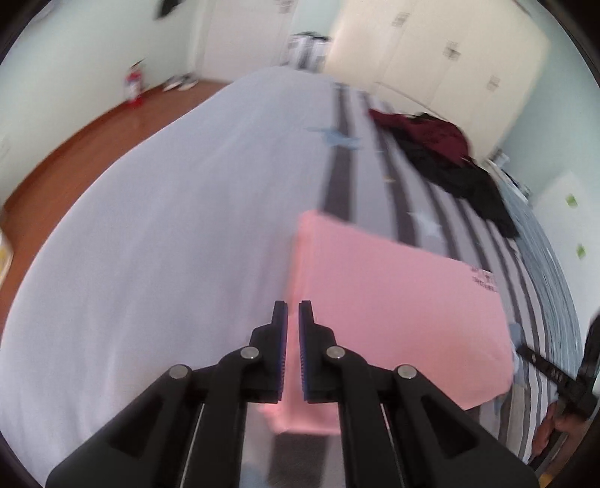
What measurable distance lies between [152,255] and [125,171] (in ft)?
0.472

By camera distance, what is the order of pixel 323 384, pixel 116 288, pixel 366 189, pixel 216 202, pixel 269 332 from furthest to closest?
1. pixel 366 189
2. pixel 216 202
3. pixel 116 288
4. pixel 269 332
5. pixel 323 384

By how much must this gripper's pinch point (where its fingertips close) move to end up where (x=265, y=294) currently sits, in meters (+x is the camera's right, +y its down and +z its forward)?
(-0.025, 0.002, 0.053)

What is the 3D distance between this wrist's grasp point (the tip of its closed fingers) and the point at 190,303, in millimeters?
88

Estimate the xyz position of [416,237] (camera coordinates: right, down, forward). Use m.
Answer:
(0.159, -0.015, 0.278)

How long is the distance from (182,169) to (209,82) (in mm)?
2358

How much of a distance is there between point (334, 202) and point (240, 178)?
0.376 feet

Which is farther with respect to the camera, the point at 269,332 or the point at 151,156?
the point at 151,156

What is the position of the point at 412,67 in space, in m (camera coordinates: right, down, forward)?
(0.738, -1.156, 0.992)

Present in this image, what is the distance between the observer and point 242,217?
8.73 inches

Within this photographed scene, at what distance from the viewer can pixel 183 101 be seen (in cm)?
141.9

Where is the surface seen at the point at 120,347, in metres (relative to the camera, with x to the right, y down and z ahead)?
(-0.132, 0.073, 0.123)

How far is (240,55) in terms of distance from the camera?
154.2 cm

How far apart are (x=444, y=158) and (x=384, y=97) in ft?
3.732

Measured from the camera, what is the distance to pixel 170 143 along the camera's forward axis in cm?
26.7

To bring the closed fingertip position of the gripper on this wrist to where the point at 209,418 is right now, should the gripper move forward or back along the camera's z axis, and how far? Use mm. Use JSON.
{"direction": "back", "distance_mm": 84}

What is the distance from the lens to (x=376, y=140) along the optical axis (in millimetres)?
439

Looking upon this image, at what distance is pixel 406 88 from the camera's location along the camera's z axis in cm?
111.6

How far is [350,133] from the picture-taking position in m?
0.422

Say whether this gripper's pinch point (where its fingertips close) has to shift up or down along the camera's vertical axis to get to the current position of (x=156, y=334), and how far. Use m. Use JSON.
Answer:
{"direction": "down", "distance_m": 0.029}

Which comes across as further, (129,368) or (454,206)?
(454,206)

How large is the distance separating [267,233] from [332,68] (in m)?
1.500

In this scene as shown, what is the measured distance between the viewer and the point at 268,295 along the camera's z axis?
18.3 centimetres

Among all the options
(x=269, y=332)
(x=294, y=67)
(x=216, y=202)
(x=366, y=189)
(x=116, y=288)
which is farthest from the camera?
(x=294, y=67)

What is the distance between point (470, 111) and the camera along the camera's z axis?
3.468 feet

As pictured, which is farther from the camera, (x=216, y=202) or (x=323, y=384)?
(x=216, y=202)

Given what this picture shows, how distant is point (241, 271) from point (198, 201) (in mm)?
92
